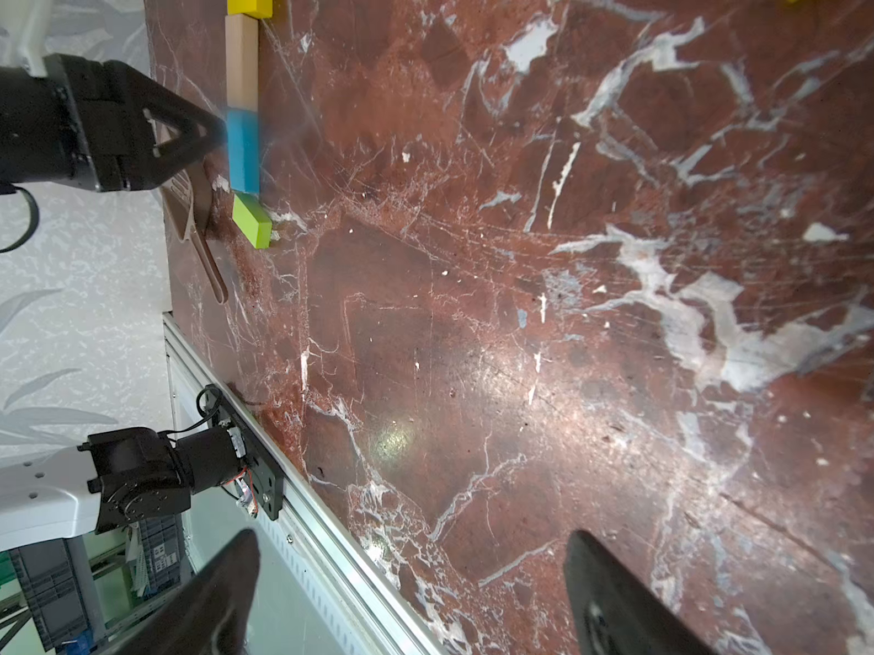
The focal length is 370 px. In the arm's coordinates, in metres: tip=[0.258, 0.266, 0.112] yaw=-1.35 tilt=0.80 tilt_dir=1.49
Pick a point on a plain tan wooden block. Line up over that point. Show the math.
Plain tan wooden block: pixel (240, 26)
Where the gripper would land: (575, 410)
Offset right in the image ≈ -0.269 m
Offset up in the image ≈ 0.214 m
Image right, in the arm's axes = (cos(yaw), sin(yaw)) = (cos(-1.35), sin(-1.35)) = (0.219, -0.976)
Image up, in the arm's axes = (-sin(yaw), cos(yaw)) = (0.976, 0.219)
Move = offset right × image right + offset up × image up = -0.269 × (0.219, -0.976) + 0.214 × (0.976, 0.219) = (0.150, 0.309) m
Target = tip + move = (0.258, 0.266) + (0.150, 0.309) = (0.408, 0.575) m
Distance to move = √(0.150² + 0.309²) = 0.343 m
Lined up already (within 0.02 m)? 0.343 ≥ 0.02, so no
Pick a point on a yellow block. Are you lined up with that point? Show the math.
Yellow block: pixel (251, 216)
Where the gripper would land: (575, 410)
Offset right in the image ≈ -0.284 m
Offset up in the image ≈ 0.083 m
Image right, in the arm's axes = (cos(yaw), sin(yaw)) = (cos(-1.35), sin(-1.35)) = (0.219, -0.976)
Image up, in the arm's axes = (-sin(yaw), cos(yaw)) = (0.976, 0.219)
Move = offset right × image right + offset up × image up = -0.284 × (0.219, -0.976) + 0.083 × (0.976, 0.219) = (0.019, 0.295) m
Target = tip + move = (0.258, 0.266) + (0.019, 0.295) = (0.277, 0.561) m
Distance to move = √(0.019² + 0.295²) = 0.296 m
Lined up (within 0.02 m)? 0.296 ≥ 0.02, so no
